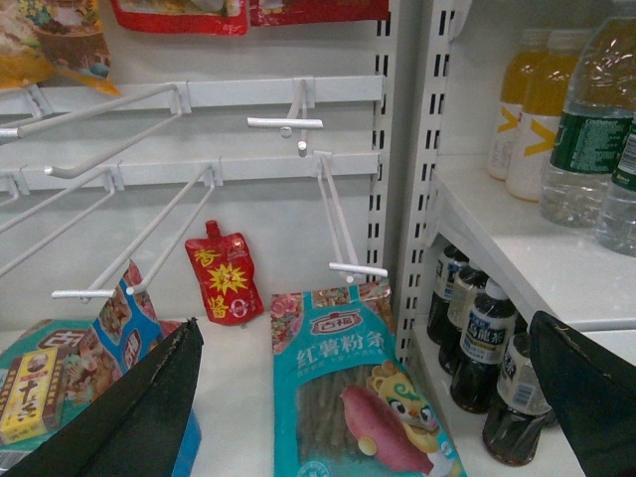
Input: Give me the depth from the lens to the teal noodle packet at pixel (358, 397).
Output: about 46.7 cm
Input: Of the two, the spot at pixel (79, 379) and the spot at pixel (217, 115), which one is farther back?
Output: the spot at pixel (217, 115)
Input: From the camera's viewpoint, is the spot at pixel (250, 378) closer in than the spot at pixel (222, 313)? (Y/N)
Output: Y
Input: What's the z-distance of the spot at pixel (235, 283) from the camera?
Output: about 62.9 cm
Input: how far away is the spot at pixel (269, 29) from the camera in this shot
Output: about 46.6 cm
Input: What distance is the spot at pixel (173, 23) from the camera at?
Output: about 42.8 cm
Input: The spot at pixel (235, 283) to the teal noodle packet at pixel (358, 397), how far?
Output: about 27.1 cm
